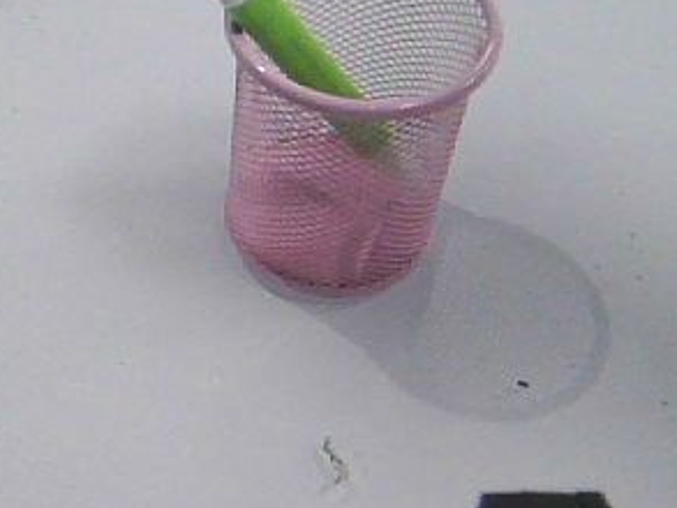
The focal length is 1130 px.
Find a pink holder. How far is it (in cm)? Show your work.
Pixel: (336, 174)
Endpoints: (236, 73), (451, 150)
Size in the image = √((451 − 236)² + (150 − 73)²) = 228 px
Real size ≈ 7.5 cm
Distance from the camera = focal length × real size ÷ size in the image = 1130 × 7.5 ÷ 228 = 37.2 cm
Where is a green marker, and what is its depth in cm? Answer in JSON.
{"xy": [255, 1], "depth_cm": 34.5}
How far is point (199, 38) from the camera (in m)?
0.504
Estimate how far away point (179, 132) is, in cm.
46.9
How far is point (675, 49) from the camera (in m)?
0.507
